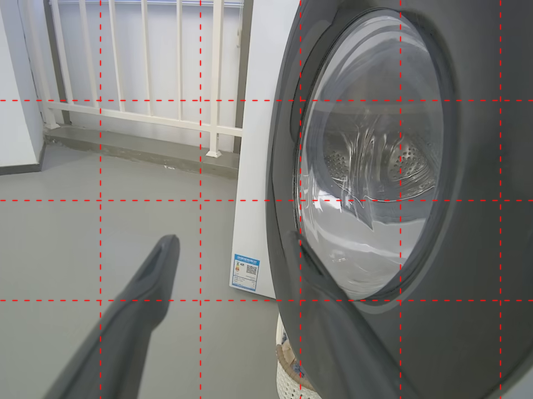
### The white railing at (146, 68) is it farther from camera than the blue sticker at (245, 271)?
Yep

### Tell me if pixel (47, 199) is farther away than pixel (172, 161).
Nope

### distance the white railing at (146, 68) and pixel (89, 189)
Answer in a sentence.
The distance is about 24.6 in.

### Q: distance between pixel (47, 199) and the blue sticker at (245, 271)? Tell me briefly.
About 34.9 in apart.

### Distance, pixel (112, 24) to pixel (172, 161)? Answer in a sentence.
It's about 26.7 in.

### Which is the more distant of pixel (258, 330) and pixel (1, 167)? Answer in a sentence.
Pixel (1, 167) is deeper.

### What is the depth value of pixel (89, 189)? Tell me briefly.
About 43.9 in.

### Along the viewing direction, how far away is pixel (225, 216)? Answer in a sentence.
It's about 41.3 in away.

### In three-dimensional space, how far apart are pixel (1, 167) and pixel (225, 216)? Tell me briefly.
Around 41.6 in.

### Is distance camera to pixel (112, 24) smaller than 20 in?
Nope

